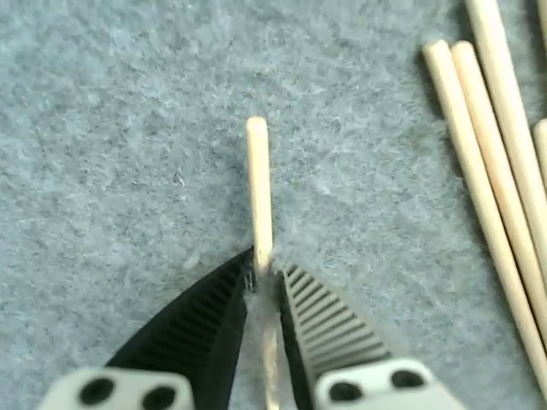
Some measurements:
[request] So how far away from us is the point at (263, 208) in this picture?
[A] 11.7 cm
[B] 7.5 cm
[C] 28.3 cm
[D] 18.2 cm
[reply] [A]
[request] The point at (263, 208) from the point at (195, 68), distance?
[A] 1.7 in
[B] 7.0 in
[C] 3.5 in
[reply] [A]
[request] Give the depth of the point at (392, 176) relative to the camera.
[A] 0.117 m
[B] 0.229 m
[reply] [A]
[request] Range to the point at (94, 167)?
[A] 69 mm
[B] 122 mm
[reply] [B]
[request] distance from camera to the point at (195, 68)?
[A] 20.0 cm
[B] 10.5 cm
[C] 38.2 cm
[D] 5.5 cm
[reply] [B]
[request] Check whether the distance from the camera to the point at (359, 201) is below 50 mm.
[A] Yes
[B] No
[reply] [B]
